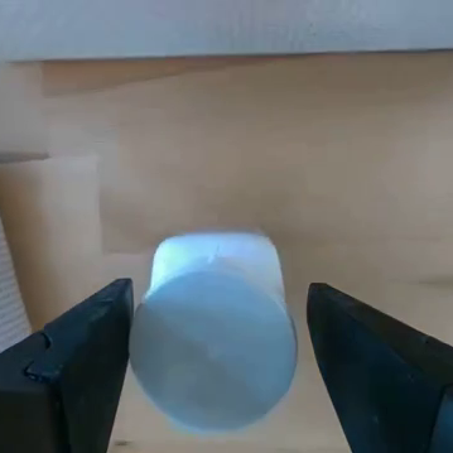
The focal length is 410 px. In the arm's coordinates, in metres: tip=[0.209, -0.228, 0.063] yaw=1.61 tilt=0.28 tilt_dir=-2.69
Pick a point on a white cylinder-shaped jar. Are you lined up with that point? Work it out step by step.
White cylinder-shaped jar: at (212, 335)
Spot straight below the gripper: (226, 302)
Offset right in the image ≈ -0.003 m
Offset up in the image ≈ -0.003 m
Image right, in the arm's axes = (cos(yaw), sin(yaw)) = (cos(1.61), sin(1.61)) = (-0.039, 0.999)
Image up, in the arm's axes = (-sin(yaw), cos(yaw)) = (-0.999, -0.039)
Move = offset right * image right + offset up * image up = -0.003 * (-0.039, 0.999) + (-0.003) * (-0.999, -0.039) = (0.003, -0.003) m
Target = tip + move = (0.209, -0.228) + (0.003, -0.003) = (0.212, -0.231) m
Length of the move = sqrt(0.003^2 + (-0.003)^2) = 0.004 m
Lined up (within 0.02 m)? 0.004 < 0.02, so yes
